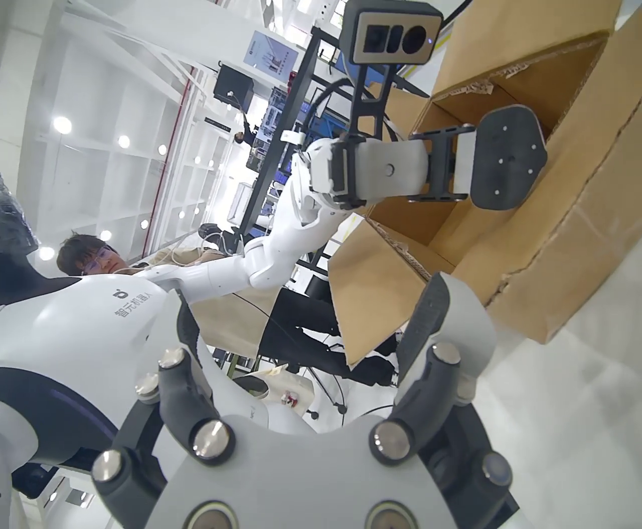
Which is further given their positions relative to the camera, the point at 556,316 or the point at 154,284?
the point at 154,284

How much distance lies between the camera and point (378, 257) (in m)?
0.340

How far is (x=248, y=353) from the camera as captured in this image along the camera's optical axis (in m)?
1.016

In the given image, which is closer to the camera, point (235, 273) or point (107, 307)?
point (107, 307)

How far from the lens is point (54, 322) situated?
0.930ft

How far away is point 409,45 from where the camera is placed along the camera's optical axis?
149mm

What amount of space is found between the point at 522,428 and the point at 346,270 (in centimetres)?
28.7

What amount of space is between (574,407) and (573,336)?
6.8 centimetres

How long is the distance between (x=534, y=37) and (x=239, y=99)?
161.34 inches

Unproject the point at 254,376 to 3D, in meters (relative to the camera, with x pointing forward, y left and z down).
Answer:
(1.462, 0.384, 0.688)

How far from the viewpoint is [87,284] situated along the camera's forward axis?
1.137ft

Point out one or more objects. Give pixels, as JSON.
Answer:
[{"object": "box", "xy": [567, 211]}]

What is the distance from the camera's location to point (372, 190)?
18.6cm

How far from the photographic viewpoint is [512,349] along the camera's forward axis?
11.24 inches

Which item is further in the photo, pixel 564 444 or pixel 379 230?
pixel 379 230

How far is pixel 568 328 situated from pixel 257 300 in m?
0.934

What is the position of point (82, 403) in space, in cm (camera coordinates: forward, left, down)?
(25.7, 27.2, 15.9)

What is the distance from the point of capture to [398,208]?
1.640 feet
